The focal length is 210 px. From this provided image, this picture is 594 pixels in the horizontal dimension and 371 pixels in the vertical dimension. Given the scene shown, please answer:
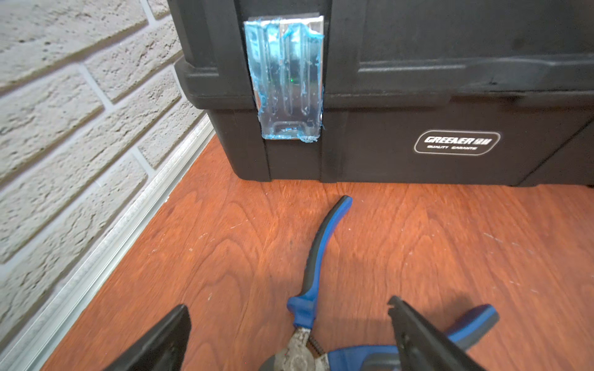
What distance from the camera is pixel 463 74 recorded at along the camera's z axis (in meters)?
0.121

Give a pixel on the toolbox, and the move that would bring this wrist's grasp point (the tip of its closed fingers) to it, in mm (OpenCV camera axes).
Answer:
(418, 96), offset (78, -105, 35)

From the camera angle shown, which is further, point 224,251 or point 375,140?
point 224,251

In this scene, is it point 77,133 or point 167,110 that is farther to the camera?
point 167,110

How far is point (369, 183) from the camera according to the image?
218 mm

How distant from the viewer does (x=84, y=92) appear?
0.675 feet

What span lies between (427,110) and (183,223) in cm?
24.0

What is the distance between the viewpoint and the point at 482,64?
11.9 centimetres

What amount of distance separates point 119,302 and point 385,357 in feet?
0.693

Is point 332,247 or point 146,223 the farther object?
point 146,223

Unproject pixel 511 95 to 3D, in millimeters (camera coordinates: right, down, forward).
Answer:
(133, -53, 127)

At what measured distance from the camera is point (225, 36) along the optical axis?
117mm

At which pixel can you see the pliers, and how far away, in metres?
(316, 257), 0.164 metres

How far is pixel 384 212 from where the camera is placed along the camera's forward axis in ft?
0.640

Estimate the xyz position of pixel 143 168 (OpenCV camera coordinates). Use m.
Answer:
(-0.200, -0.025, 0.276)

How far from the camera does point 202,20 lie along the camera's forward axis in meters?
0.116

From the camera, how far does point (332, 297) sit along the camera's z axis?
0.505ft

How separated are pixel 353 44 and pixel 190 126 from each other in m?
0.315

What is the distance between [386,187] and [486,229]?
3.36 inches
